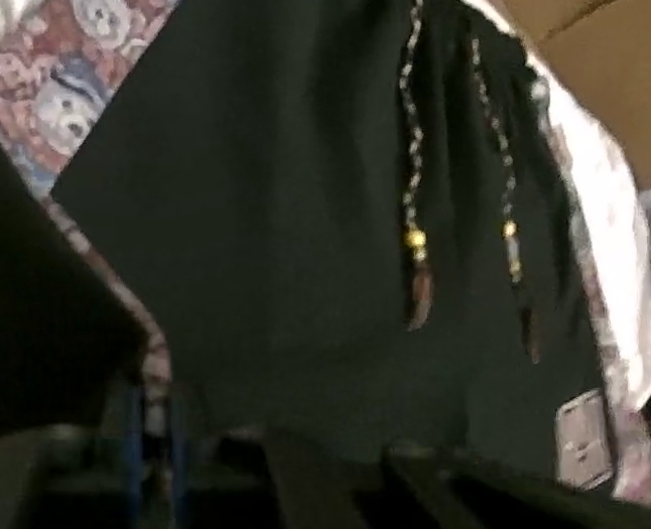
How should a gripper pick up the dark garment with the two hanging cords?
Pinch a fold of the dark fabric gently and lift slowly, keeping clear of the cords so they don't snag.
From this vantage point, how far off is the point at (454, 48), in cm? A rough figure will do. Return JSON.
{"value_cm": 54}
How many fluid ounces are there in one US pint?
16 fluid ounces
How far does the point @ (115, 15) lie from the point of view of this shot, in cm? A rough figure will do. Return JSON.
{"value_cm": 31}
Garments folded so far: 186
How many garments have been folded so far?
So far, 186 garments have been folded.
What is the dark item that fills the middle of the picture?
A piece of dark fabric, likely clothing
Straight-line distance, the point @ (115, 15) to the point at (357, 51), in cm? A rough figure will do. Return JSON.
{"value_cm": 17}
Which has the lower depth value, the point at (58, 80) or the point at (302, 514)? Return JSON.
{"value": "point at (302, 514)"}
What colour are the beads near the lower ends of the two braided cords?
Gold or yellow
